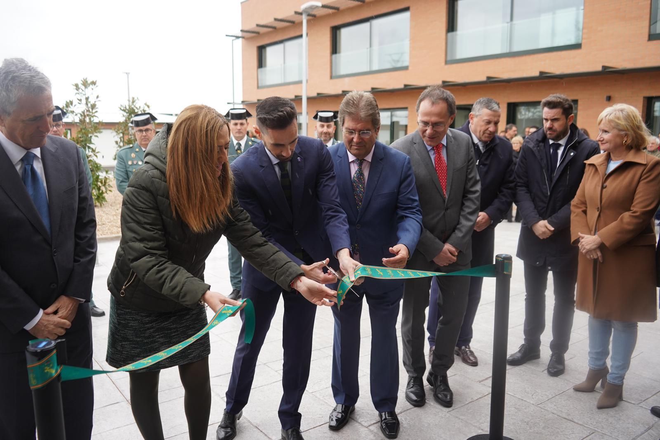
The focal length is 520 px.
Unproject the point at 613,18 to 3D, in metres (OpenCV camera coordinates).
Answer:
(7.03, -4.99, 12.79)

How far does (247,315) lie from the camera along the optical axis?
2697 mm

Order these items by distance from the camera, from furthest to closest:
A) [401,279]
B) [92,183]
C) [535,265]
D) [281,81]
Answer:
[281,81]
[92,183]
[535,265]
[401,279]

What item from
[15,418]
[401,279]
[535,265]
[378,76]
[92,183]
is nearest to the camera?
[15,418]

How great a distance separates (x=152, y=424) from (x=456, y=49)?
1643cm

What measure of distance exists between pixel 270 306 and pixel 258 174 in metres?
0.85

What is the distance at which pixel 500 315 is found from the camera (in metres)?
2.84

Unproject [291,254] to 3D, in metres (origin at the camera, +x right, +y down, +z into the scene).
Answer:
(-0.23, 0.21, 3.06)

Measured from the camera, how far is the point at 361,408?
3.63 meters

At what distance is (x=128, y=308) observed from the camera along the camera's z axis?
2.47 m

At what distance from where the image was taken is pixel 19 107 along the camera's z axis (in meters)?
2.18

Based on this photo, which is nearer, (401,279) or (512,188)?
(401,279)

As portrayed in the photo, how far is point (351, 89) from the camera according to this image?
2022 centimetres

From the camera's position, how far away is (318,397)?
378 cm

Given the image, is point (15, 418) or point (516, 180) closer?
point (15, 418)

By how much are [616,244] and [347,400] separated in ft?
7.05

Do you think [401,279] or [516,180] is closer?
[401,279]

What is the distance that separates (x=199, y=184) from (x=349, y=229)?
1226 mm

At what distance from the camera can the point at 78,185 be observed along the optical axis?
8.58 ft

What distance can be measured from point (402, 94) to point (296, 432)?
1684 centimetres

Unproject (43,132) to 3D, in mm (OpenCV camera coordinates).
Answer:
(-1271, -388, 2289)

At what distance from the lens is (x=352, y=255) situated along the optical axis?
3334 millimetres

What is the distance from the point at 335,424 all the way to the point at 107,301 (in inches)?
158
